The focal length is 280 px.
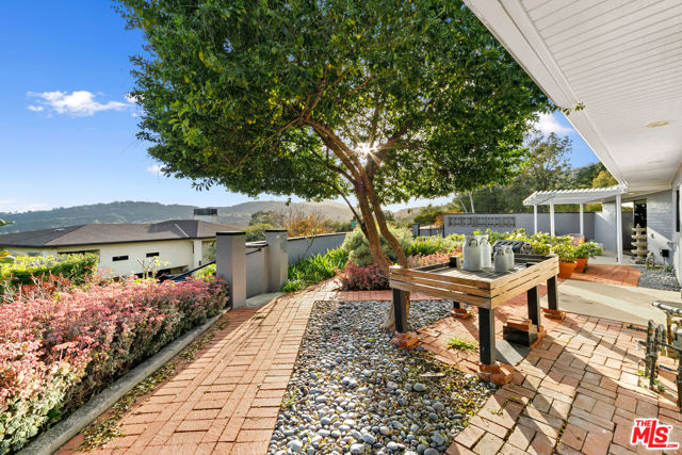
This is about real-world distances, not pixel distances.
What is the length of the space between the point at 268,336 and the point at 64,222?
37.0 meters

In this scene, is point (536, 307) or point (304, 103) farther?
point (536, 307)

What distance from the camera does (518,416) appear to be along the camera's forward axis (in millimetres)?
2098

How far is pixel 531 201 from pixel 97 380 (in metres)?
12.1

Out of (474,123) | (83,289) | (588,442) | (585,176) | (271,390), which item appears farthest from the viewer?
(585,176)

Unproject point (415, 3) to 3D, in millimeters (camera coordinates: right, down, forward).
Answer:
(665, -2010, 2539)

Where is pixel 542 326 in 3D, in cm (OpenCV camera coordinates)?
(259, 127, 362)

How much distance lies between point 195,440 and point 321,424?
861mm

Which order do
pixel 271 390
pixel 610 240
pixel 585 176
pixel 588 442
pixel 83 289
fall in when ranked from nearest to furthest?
pixel 588 442
pixel 271 390
pixel 83 289
pixel 610 240
pixel 585 176

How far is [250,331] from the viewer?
12.9ft

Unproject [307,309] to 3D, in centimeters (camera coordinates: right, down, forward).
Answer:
(-57, 139, 479)

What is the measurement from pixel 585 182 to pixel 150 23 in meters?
29.6

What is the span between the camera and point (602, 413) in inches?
82.8

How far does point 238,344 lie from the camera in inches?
139

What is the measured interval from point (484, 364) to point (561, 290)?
171 inches

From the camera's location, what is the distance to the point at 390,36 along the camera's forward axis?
7.90 ft

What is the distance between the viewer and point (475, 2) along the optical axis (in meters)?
1.63

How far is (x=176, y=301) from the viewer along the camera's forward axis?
3.66 m

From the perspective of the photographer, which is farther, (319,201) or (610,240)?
(610,240)

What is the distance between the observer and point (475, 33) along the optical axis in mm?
2756

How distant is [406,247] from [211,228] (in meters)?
19.8

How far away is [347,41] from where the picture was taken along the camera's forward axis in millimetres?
2510

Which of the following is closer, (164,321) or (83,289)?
(164,321)
